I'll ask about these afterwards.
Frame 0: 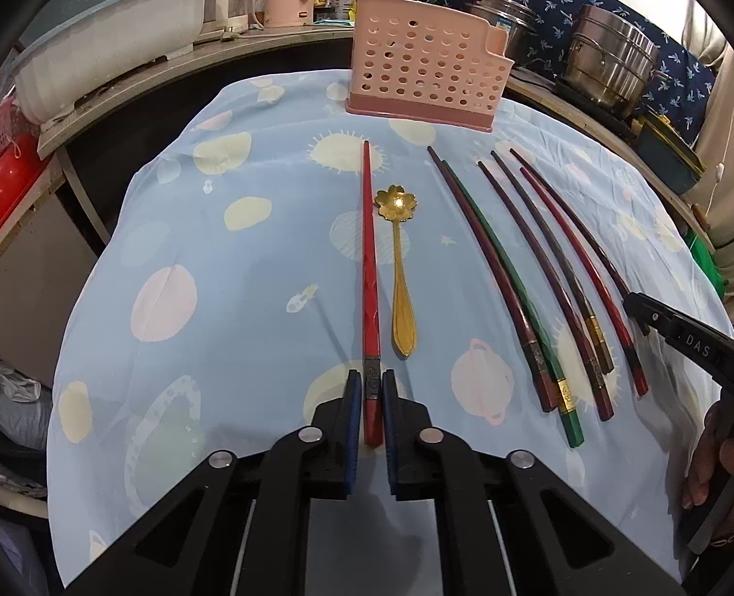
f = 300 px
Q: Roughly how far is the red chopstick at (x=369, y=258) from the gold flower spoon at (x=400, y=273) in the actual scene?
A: 1.9 cm
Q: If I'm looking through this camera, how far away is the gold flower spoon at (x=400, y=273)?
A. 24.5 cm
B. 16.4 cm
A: B
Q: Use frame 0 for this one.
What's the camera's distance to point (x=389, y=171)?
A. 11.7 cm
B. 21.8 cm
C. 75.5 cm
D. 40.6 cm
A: B
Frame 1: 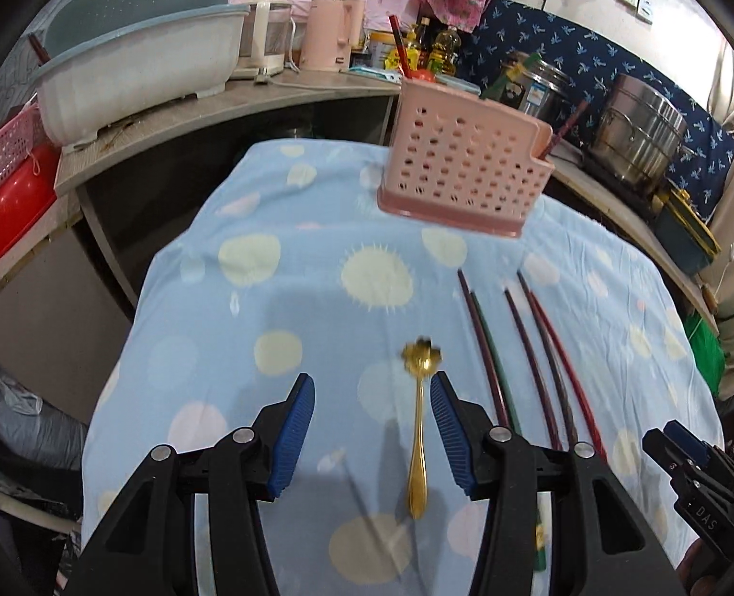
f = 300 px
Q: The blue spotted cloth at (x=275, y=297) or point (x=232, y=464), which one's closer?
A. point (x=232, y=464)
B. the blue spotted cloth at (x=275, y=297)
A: A
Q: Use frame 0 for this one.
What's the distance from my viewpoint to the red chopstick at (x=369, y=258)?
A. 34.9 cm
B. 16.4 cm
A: B
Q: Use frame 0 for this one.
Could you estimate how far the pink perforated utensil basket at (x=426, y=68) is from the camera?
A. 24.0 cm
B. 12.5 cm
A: A
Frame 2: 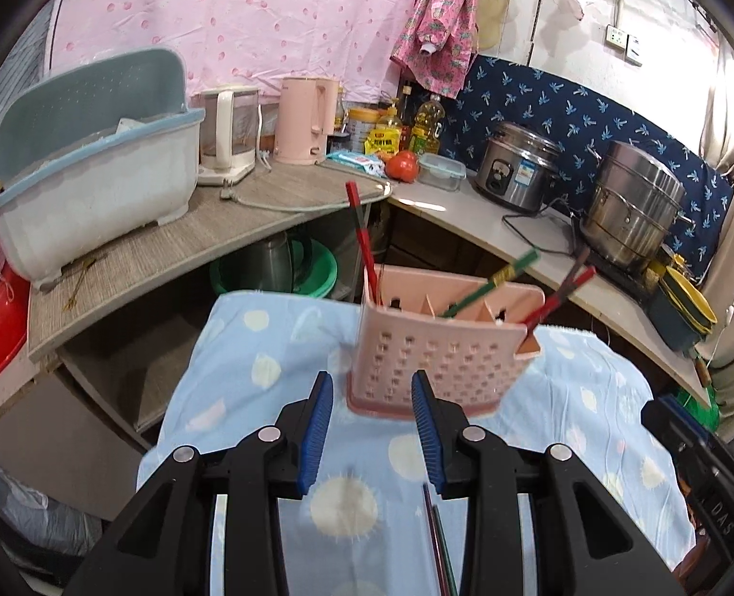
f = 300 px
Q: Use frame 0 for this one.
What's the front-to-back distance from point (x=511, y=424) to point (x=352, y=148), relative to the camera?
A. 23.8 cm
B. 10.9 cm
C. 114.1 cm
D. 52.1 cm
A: B
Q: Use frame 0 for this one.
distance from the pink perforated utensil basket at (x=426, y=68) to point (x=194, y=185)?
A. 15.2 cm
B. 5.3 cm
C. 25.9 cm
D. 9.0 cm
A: C
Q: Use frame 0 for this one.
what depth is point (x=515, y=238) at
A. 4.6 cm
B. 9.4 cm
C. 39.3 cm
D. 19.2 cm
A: D
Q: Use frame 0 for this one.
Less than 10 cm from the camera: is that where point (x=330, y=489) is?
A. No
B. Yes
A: B
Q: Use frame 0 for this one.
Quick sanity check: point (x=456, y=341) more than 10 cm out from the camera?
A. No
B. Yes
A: B
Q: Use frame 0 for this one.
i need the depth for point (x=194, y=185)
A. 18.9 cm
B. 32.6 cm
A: A
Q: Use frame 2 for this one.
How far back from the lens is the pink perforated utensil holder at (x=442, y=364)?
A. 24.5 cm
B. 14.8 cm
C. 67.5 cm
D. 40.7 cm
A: A
